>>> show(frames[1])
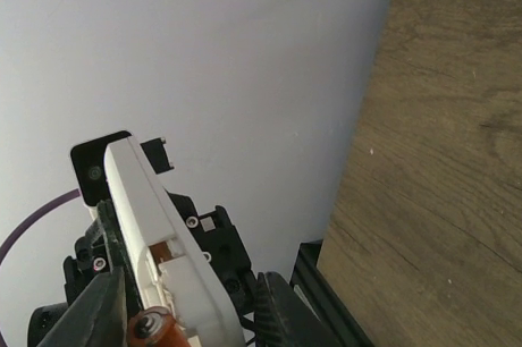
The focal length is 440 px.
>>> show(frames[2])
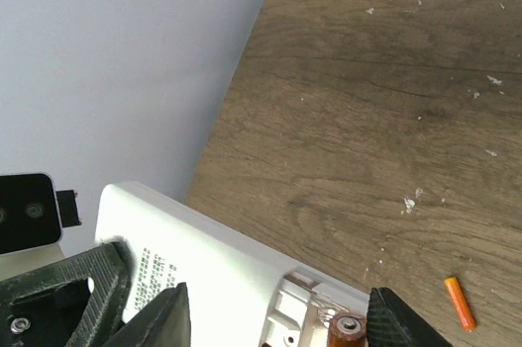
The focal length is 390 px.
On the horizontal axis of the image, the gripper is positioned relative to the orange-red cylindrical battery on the left.
